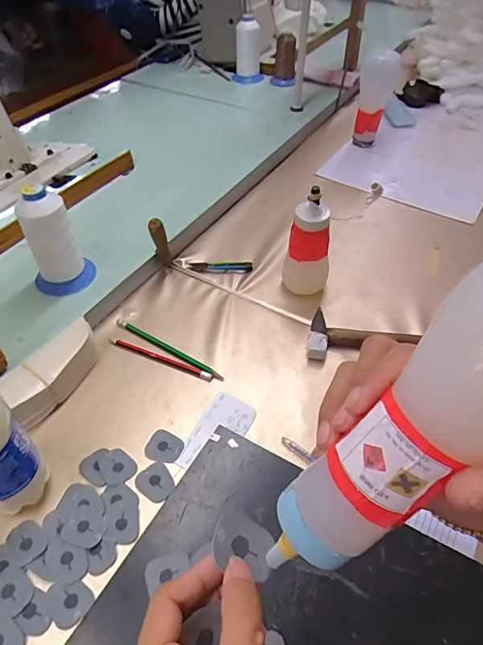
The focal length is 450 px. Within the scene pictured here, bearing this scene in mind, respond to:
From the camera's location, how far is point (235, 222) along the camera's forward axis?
844 mm

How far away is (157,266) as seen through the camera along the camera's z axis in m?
0.671

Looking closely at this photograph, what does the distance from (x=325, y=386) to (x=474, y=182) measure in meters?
0.591

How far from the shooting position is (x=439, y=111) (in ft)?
3.437

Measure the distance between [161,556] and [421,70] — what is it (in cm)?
123.5

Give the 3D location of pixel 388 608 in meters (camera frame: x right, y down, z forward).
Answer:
(0.119, 0.232, 0.363)

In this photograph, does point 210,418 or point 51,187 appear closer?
point 210,418

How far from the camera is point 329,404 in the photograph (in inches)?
9.40

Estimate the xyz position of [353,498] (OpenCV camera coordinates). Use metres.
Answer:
(0.049, 0.077, 0.196)

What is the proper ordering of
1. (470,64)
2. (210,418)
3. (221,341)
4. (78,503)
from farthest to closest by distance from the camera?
(470,64)
(221,341)
(210,418)
(78,503)

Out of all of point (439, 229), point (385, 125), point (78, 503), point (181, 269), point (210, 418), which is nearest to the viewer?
point (78, 503)

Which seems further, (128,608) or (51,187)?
(51,187)

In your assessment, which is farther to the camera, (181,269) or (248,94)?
(248,94)

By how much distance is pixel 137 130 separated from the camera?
3.661ft

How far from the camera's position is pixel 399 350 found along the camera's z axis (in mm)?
222

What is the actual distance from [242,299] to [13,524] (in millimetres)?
379

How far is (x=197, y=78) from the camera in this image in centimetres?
111.5

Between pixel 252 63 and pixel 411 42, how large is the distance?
473 mm

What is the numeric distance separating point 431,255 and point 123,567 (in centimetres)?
61.2

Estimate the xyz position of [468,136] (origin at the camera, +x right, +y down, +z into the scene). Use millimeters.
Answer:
(498, -409, 986)

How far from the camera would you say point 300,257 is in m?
0.599

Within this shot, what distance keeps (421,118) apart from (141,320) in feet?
2.707

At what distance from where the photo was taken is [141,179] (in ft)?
3.958
